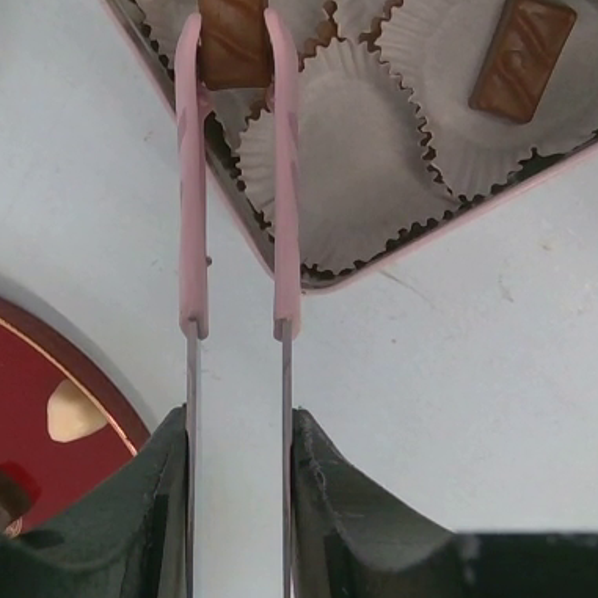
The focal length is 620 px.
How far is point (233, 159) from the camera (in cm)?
21.1
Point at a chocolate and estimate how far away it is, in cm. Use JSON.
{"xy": [536, 25], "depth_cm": 18.0}
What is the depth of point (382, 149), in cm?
21.8
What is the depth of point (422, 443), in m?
0.268
